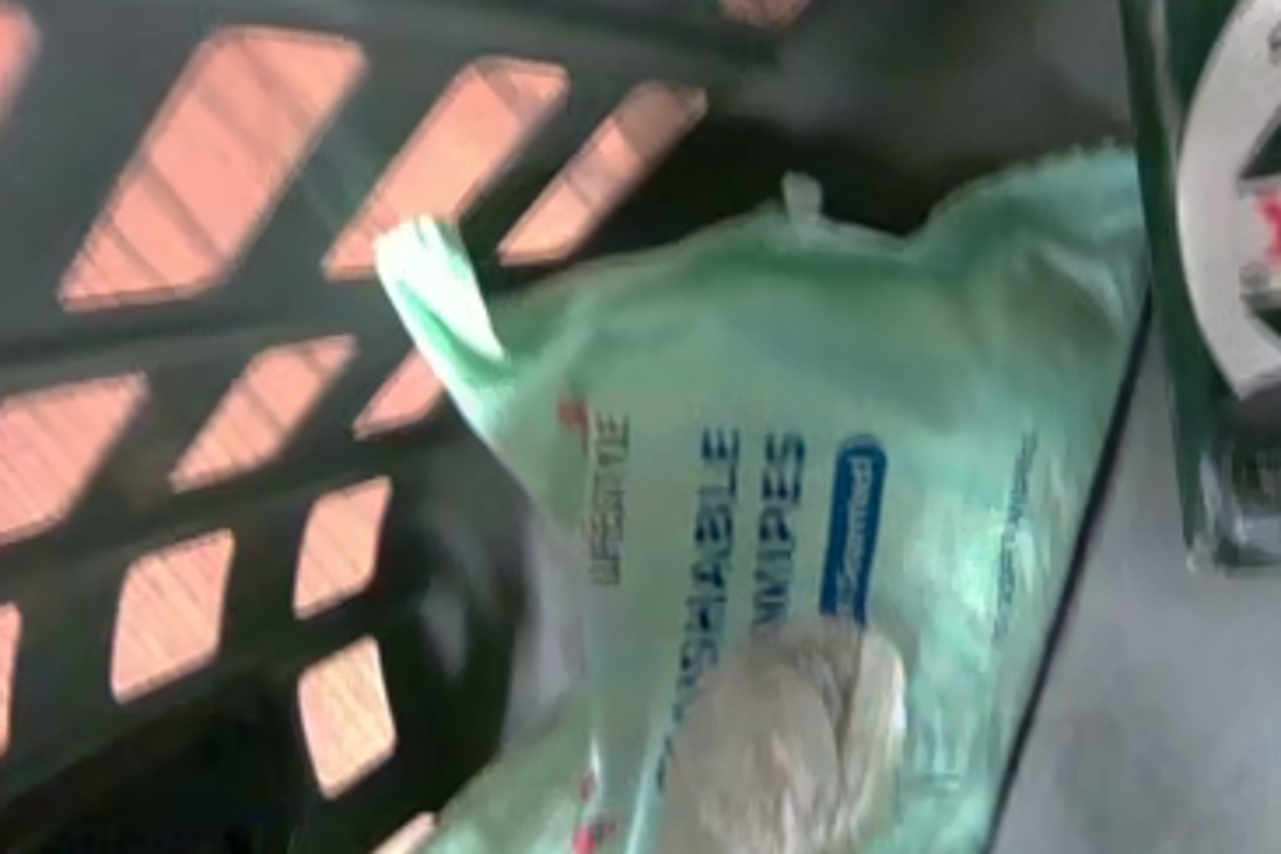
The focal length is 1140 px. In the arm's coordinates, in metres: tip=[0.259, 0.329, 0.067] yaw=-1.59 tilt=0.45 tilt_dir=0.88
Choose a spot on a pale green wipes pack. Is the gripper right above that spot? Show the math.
Pale green wipes pack: pixel (785, 404)
Going straight down, the gripper lands at: (835, 681)
Error right in the picture: about -0.004 m
Error up in the picture: about 0.027 m
Picture right, in the arm's axes = (cos(yaw), sin(yaw)) = (cos(-1.59), sin(-1.59)) = (-0.019, -1.000)
Picture up, in the arm's axes = (-sin(yaw), cos(yaw)) = (1.000, -0.019)
Move = error right * picture right + error up * picture up = -0.004 * (-0.019, -1.000) + 0.027 * (1.000, -0.019) = (0.027, 0.003) m
New position = tip + move = (0.259, 0.329) + (0.027, 0.003) = (0.286, 0.332) m
Length of the move = sqrt(0.027^2 + 0.003^2) = 0.027 m
Lined up (within 0.02 m)? 0.027 >= 0.02, so no
